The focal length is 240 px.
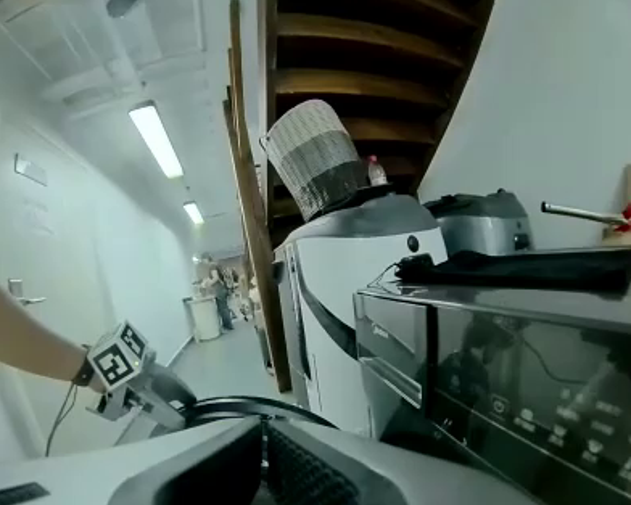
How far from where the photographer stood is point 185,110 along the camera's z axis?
76.99 inches

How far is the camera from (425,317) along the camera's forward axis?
242mm

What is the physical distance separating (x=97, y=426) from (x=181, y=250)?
3.379m

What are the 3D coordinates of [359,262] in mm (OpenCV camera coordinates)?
(130, 29, 723)

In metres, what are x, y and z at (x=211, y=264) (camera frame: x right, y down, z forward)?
(-1.771, 0.173, 3.924)

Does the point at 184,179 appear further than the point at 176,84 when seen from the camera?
Yes

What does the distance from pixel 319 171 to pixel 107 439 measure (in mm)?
1903

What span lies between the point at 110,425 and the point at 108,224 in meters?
1.648

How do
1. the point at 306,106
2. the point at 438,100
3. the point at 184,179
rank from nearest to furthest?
1. the point at 306,106
2. the point at 438,100
3. the point at 184,179

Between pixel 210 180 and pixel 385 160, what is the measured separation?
8.718 ft

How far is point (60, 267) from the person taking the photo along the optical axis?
0.951 meters

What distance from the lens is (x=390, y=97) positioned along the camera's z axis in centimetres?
135.2

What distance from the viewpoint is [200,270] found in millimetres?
3901

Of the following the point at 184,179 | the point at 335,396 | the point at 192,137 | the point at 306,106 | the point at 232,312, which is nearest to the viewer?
the point at 335,396

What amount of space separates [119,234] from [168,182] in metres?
1.461

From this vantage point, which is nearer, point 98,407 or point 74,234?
point 98,407

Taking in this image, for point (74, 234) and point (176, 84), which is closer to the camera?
point (74, 234)

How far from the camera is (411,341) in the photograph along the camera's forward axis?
26.6cm

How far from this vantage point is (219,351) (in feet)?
9.406

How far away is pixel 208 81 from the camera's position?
1739 mm

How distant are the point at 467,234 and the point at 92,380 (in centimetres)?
138.5

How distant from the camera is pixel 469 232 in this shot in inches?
42.97

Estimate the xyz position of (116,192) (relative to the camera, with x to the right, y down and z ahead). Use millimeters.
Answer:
(-1934, -694, 1947)
